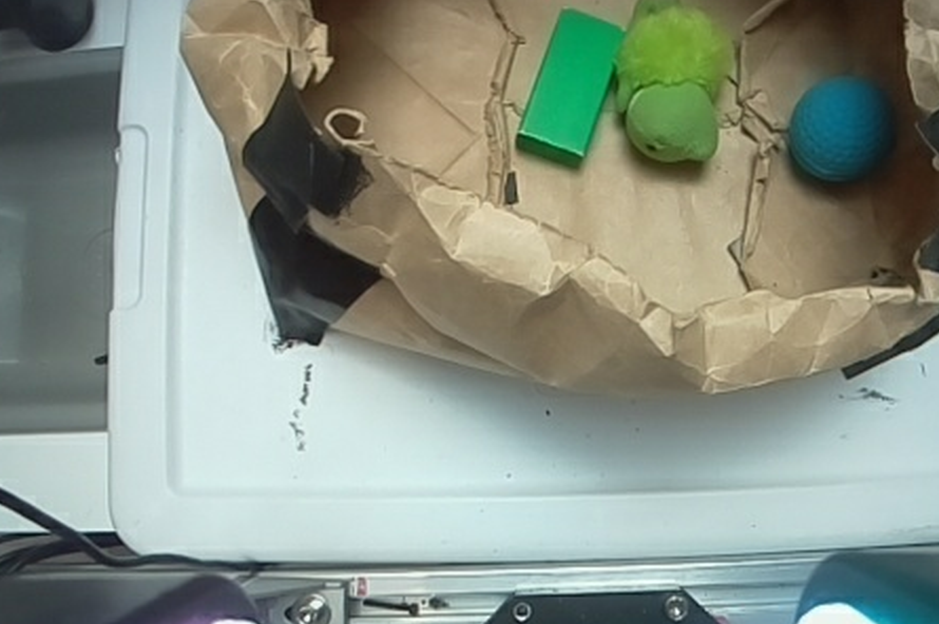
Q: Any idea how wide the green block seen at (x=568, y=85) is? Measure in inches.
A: 1.2in
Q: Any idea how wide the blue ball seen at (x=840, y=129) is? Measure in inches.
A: 1.6in
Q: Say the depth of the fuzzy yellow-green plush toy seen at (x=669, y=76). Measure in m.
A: 0.273m
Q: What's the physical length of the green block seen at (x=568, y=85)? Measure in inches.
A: 2.5in
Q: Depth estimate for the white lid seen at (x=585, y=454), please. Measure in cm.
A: 29.0cm
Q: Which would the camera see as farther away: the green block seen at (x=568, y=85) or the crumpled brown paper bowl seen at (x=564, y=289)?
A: the green block
